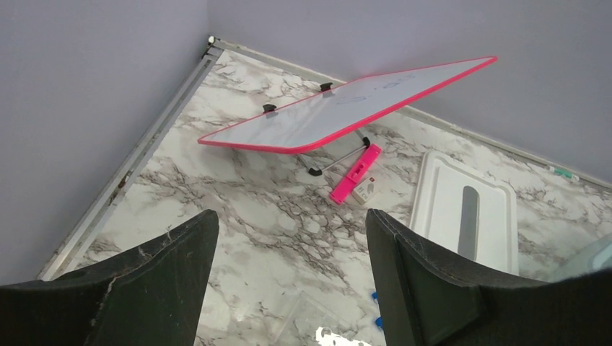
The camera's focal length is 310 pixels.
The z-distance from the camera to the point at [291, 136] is 33.8cm.
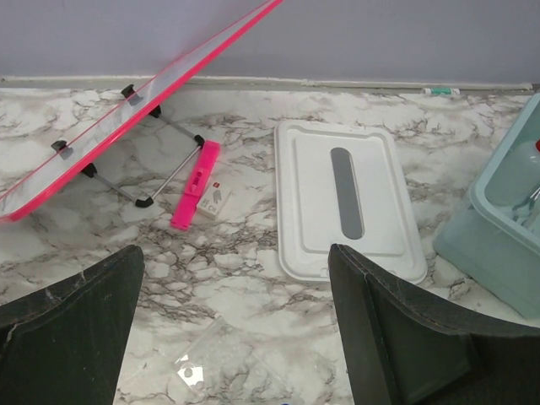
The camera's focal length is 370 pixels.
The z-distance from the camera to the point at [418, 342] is 7.4cm.
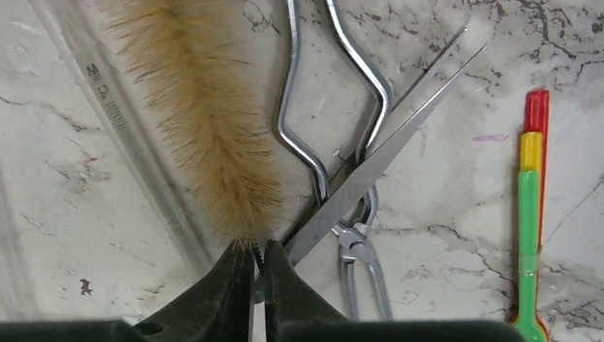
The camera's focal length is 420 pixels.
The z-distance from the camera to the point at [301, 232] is 14.7cm.
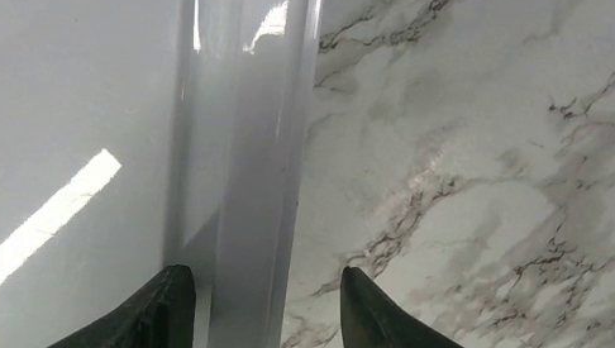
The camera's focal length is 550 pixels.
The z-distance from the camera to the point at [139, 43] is 15.4cm.
